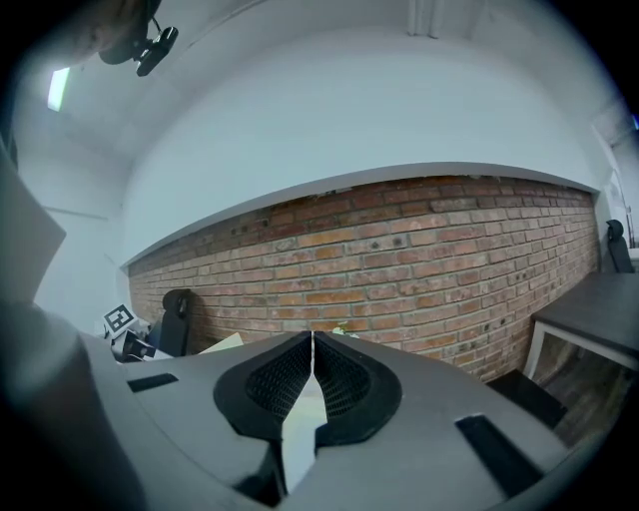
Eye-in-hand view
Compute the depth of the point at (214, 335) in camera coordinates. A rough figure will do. About 28 inches.
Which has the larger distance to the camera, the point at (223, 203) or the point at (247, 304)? The point at (247, 304) is further away.
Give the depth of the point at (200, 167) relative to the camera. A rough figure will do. 24 inches from the camera.
